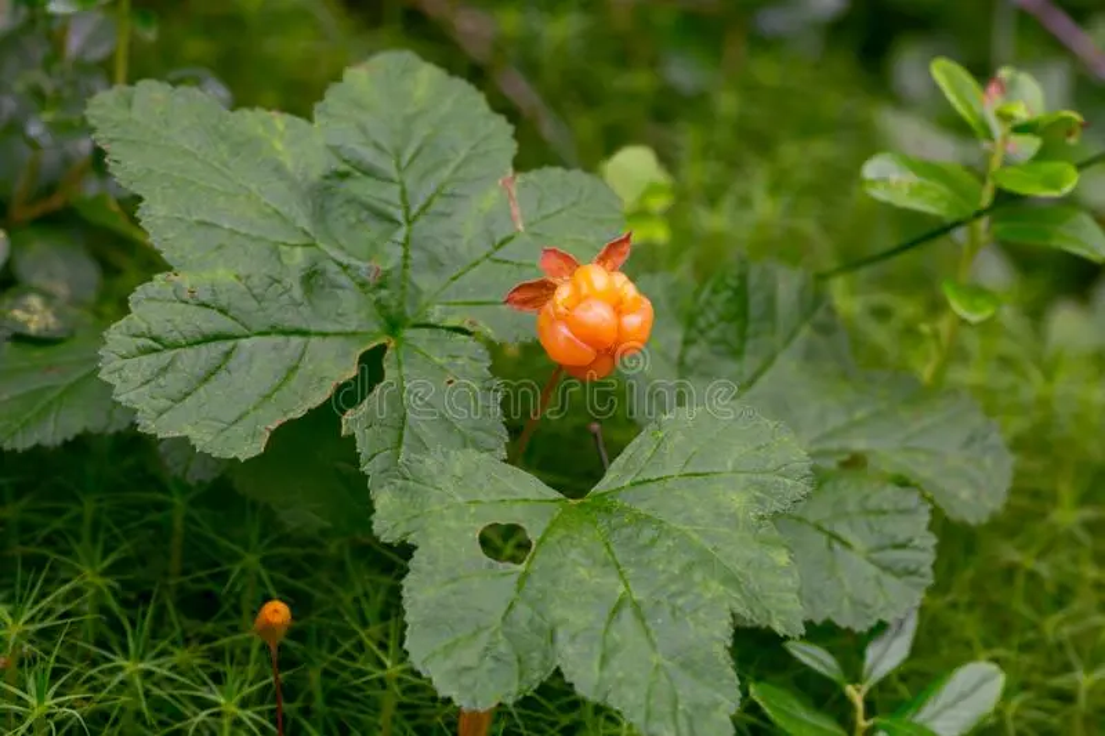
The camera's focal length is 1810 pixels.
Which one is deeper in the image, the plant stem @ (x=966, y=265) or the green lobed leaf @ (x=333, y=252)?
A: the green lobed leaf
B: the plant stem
B: the plant stem
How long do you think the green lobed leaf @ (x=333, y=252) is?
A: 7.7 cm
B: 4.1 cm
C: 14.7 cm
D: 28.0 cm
A: 7.7 cm
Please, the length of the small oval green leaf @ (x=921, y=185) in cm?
2.0 cm
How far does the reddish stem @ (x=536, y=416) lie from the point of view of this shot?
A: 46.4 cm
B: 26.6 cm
B: 26.6 cm
